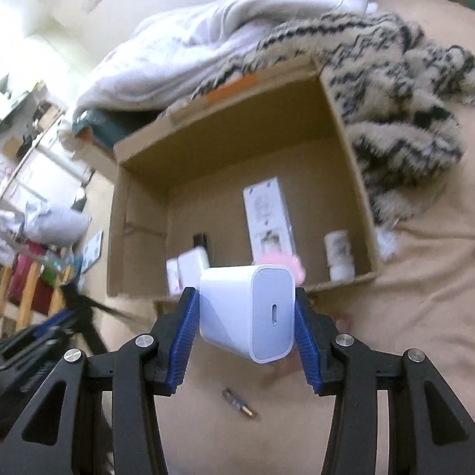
Work out whether the white case at (x=193, y=264) or the white charger block at (x=251, y=311) is the more distant one.

That's the white case.

How long is the small white bottle at (x=340, y=254) from one end to the other in cm? Round it.

It comes to about 5 cm.

Camera distance of the long white remote at (x=267, y=218) in cm? Round it.

I'd estimate 27 cm.

